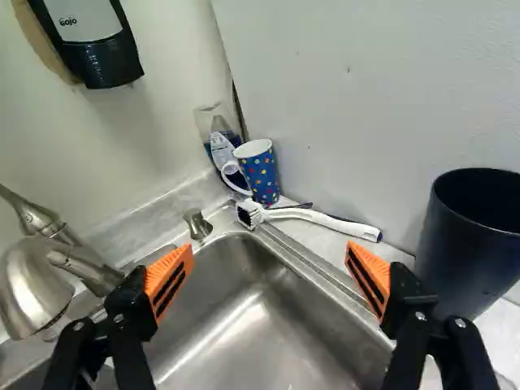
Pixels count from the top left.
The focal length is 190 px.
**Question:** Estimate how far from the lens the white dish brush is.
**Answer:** 39.9 cm

